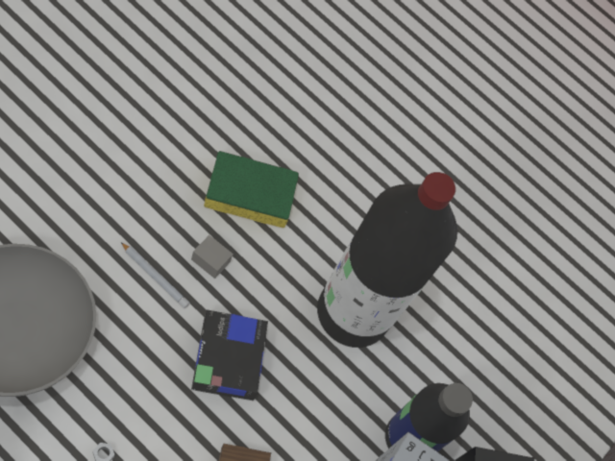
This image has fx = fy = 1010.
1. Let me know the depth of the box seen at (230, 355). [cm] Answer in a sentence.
It's roughly 107.8 cm from the lens.
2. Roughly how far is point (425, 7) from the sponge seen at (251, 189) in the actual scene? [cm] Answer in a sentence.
They're about 40.0 cm apart.
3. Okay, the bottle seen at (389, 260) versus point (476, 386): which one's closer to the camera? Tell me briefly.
Going with the bottle seen at (389, 260).
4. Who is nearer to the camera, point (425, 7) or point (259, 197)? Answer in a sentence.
That would be point (259, 197).
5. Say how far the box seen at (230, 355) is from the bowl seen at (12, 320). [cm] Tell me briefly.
approx 23.4 cm
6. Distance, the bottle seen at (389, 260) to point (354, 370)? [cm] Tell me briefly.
About 23.1 cm, straight-line.
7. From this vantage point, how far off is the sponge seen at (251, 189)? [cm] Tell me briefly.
Depth: 116.9 cm.
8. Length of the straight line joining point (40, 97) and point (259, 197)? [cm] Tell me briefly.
approx 28.9 cm
